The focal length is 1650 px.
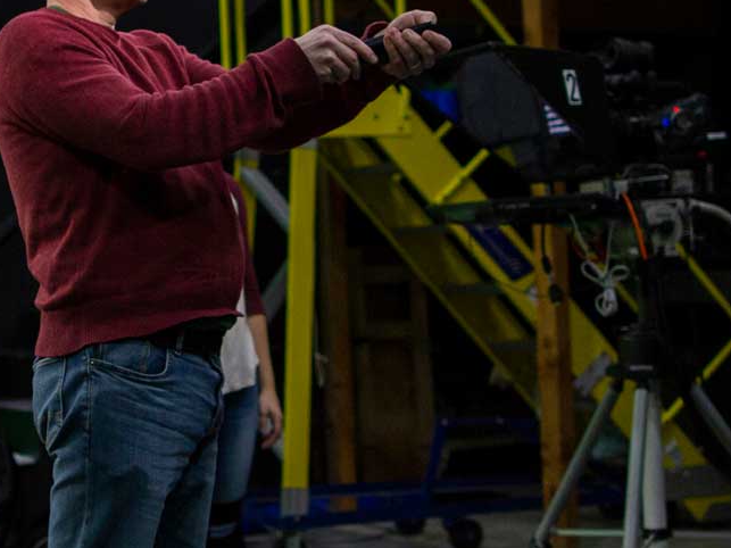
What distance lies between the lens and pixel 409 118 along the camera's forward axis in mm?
6214

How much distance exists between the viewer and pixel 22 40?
2212 millimetres

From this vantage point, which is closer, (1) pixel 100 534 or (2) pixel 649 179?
(1) pixel 100 534

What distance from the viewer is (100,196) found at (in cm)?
222

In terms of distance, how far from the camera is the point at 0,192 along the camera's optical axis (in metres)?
7.08

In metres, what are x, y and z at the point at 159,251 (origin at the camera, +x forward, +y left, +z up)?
(2.25, 0.28, 0.03)

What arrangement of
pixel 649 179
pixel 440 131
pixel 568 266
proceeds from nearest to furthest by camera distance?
pixel 649 179 < pixel 568 266 < pixel 440 131

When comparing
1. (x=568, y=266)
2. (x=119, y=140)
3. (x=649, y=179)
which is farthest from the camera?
(x=568, y=266)

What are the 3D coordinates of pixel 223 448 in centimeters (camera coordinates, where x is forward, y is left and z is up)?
(364, 32, -39)

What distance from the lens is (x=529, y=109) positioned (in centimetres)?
421

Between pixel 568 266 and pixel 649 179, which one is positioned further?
pixel 568 266

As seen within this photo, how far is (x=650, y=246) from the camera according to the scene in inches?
165

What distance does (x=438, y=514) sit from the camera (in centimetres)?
608

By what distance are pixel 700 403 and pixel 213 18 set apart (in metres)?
3.67

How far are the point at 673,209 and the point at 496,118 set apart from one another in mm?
530

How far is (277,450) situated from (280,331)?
532mm

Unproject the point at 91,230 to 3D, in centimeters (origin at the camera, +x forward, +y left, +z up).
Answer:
(224, 37, 6)

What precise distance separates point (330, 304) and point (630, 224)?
9.77 feet

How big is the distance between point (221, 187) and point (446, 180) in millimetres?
3910

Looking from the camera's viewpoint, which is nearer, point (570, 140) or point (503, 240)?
point (570, 140)

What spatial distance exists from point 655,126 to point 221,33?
2817 mm

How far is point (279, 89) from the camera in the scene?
2.13 m

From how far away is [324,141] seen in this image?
6.25m
